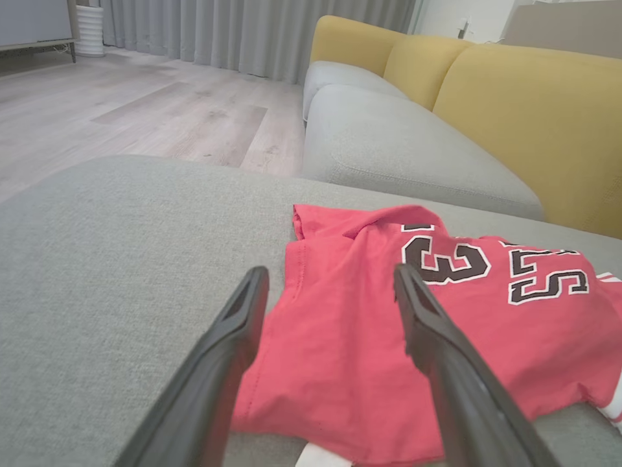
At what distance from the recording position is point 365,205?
1.351ft

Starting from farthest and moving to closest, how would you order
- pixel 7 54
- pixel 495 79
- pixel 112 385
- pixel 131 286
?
1. pixel 7 54
2. pixel 495 79
3. pixel 131 286
4. pixel 112 385

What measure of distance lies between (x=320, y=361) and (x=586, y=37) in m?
1.579

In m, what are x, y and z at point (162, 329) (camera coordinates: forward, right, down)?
(0.210, -0.097, 0.063)

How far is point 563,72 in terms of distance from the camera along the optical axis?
2.674 feet

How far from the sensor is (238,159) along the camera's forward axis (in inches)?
56.87

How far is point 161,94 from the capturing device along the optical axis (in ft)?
6.936

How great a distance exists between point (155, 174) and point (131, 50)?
3813 millimetres

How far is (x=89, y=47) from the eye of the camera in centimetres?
265.8

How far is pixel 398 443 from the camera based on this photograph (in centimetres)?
16.7

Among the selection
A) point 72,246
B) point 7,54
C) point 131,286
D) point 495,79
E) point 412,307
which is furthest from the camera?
point 7,54

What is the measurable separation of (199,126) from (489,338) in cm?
178.5

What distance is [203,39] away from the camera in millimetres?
3310

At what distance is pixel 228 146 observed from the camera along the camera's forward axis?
154.4cm

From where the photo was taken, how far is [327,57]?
2.629 metres

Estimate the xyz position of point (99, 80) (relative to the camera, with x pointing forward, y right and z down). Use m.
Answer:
(2.119, -1.372, -0.992)

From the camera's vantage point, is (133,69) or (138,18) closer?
(133,69)

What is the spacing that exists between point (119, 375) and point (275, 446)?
98mm

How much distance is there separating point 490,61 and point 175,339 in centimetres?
142.1

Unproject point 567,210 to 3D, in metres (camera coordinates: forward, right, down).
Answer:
(0.711, 0.614, -0.056)

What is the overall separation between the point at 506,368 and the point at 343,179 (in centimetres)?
51.8

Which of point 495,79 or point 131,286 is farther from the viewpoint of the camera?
point 495,79

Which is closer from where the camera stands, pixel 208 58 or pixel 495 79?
pixel 495 79
